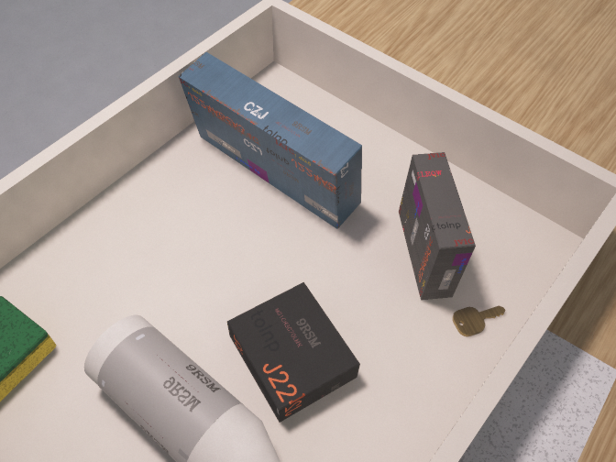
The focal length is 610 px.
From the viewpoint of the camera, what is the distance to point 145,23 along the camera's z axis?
2071 mm

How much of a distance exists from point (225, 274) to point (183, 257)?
42 millimetres

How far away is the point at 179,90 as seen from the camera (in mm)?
583

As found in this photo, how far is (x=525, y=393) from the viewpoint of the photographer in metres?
0.474

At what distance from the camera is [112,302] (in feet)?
1.662

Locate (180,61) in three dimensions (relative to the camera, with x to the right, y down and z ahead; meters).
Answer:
(-0.121, -0.160, 0.573)

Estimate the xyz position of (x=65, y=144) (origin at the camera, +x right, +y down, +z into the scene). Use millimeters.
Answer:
(-206, -73, 510)

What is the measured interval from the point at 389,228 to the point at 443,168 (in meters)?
0.087

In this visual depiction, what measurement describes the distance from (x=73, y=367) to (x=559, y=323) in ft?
1.300

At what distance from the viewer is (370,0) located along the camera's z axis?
2.492ft

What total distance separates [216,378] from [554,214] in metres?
0.335

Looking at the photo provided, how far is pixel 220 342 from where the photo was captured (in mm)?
489

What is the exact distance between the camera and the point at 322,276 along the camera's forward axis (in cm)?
52.6

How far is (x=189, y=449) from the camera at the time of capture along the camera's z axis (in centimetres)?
39.2

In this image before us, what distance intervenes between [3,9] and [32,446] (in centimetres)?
209.2

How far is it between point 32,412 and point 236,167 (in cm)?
28.1

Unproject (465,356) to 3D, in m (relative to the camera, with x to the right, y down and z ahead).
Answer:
(0.125, 0.100, 0.487)

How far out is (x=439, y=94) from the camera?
0.556m
